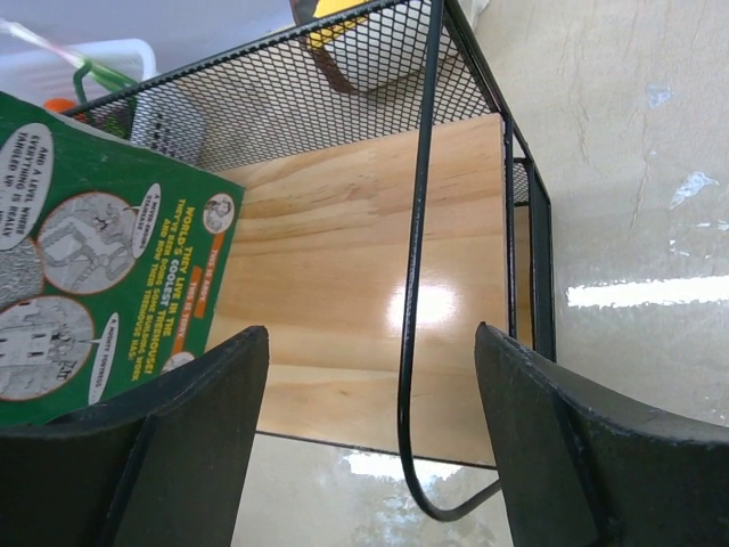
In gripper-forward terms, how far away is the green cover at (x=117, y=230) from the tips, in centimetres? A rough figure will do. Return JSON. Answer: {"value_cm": 6}
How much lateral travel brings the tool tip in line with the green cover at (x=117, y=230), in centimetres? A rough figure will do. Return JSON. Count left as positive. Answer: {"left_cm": 11}
